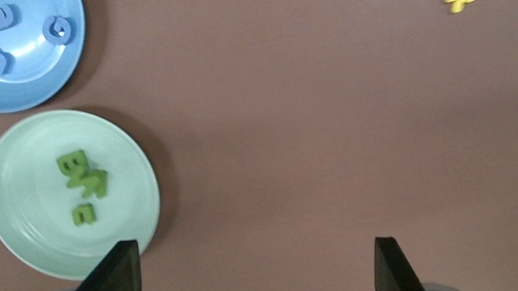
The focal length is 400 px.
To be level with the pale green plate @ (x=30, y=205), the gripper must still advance 29.2cm.
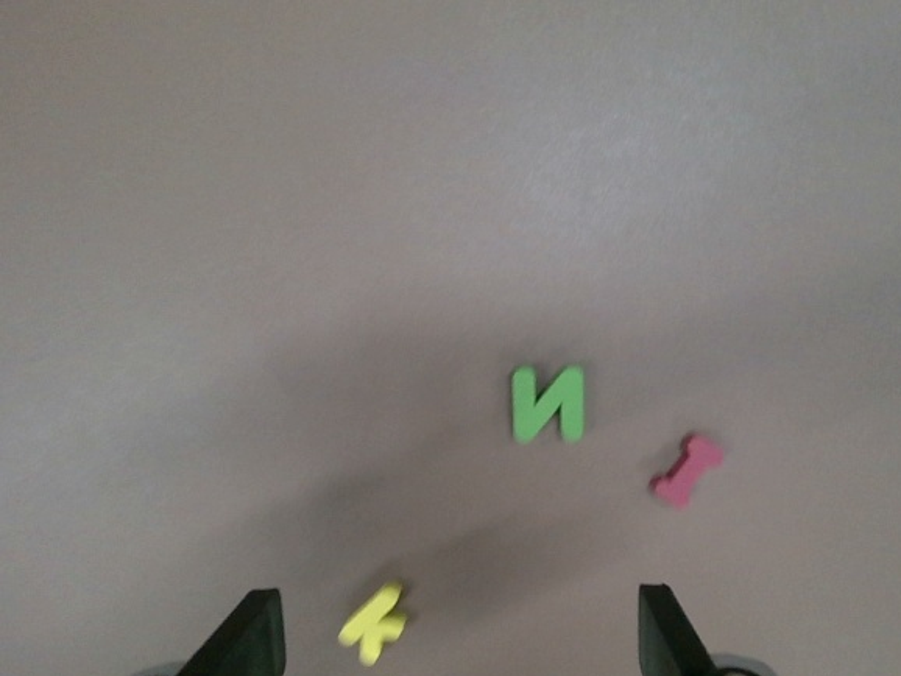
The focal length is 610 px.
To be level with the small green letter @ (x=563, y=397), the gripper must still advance 9.8cm.
